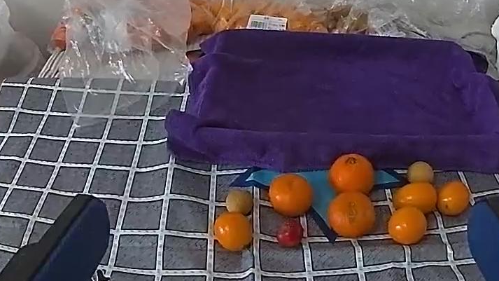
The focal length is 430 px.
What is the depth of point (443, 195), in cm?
37.3
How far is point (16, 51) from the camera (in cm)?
60.4
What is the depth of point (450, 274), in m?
0.319
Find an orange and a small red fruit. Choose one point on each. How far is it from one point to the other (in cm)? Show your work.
Orange: at (352, 210), depth ≈ 34.9 cm
Small red fruit: at (290, 232), depth ≈ 34.1 cm
Offset across the image ≈ 5.5 cm
Depth offset = 34.9 − 34.1 = 0.8 cm
Total distance = √(offset across the image² + depth offset²) = √(5.5² + 0.8²) = 5.6 cm
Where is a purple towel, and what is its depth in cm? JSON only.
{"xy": [274, 99], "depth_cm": 50.9}
